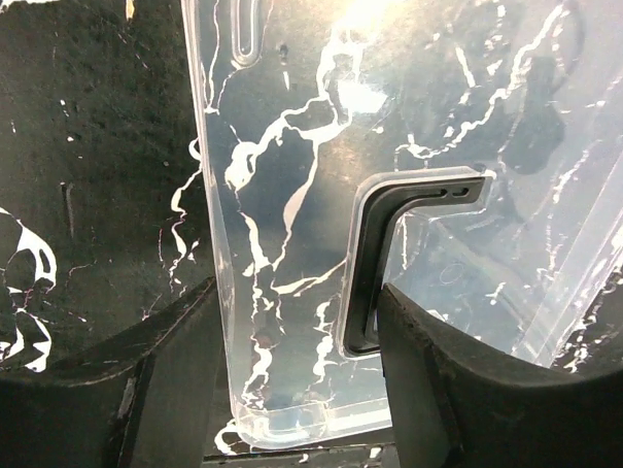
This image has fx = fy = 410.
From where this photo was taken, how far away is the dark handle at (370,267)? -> 12.9 centimeters
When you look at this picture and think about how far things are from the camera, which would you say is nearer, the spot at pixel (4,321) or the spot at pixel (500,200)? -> The spot at pixel (4,321)
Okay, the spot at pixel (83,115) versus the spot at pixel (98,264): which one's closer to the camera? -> The spot at pixel (83,115)
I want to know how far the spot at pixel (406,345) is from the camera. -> 8.7 centimeters
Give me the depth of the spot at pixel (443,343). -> 8.3 centimeters
